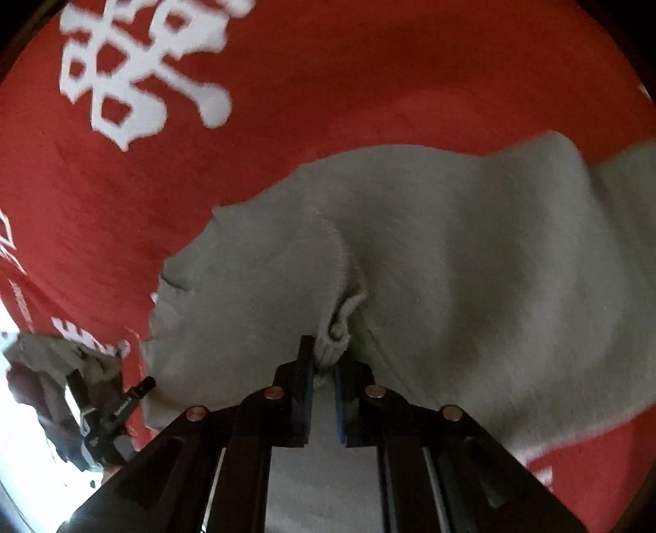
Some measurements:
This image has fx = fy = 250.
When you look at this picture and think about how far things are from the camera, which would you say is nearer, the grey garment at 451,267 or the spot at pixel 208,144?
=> grey garment at 451,267
